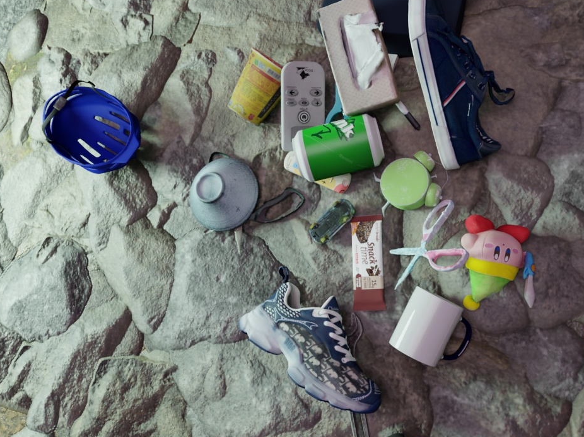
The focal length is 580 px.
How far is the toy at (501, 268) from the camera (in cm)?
87.4
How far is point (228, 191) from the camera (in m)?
0.994
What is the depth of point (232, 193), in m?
1.039
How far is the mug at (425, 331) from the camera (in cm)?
88.1
